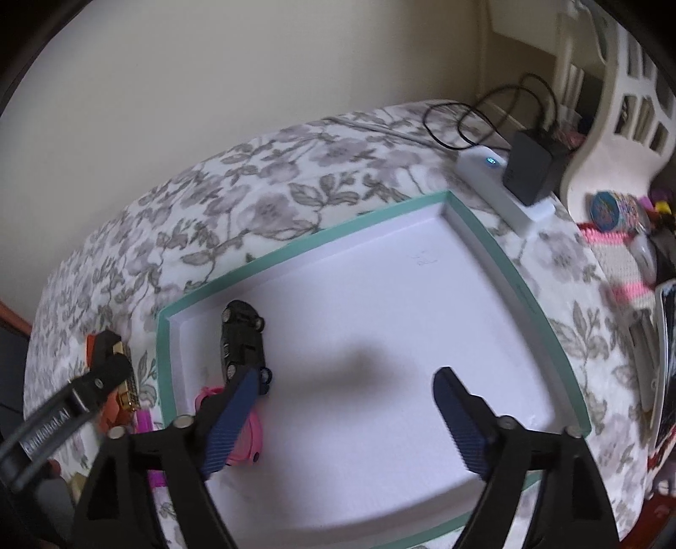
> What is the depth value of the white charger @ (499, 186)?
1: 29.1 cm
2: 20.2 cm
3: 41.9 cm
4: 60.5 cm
2: 20.2 cm
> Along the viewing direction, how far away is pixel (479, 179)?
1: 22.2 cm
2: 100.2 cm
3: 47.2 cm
1: 22.2 cm
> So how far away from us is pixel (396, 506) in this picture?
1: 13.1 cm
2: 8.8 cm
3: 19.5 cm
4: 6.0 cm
1: 13.1 cm
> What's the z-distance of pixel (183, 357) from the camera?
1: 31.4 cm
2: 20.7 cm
2: 20.7 cm
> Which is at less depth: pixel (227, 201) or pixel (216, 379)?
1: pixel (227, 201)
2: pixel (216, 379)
2: pixel (216, 379)
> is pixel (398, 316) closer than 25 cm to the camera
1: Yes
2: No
1: Yes
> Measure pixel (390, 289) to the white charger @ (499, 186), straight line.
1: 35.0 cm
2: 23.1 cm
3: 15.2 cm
3: 15.2 cm
